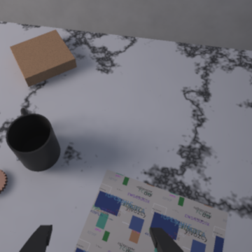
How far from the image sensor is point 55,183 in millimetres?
443

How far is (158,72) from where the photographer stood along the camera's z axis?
590 mm

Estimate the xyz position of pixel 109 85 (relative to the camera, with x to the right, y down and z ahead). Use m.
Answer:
(-0.038, -0.090, 0.565)

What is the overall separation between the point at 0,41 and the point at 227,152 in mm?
599

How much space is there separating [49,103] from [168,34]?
0.466 metres

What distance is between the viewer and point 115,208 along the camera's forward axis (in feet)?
1.399

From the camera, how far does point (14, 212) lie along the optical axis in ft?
1.353

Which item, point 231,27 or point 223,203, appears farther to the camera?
point 231,27

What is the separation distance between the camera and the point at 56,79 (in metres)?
0.570

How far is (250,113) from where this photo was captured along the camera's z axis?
539 millimetres

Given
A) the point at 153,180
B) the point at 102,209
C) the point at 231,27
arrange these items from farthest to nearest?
the point at 231,27 → the point at 153,180 → the point at 102,209

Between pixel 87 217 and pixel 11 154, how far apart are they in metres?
0.193

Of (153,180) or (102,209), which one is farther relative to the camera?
(153,180)

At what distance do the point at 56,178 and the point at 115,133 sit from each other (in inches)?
5.62

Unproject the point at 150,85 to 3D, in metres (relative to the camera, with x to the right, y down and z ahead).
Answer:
(0.051, -0.089, 0.568)

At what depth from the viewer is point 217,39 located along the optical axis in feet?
2.614

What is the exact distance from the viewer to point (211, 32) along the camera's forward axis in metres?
0.780
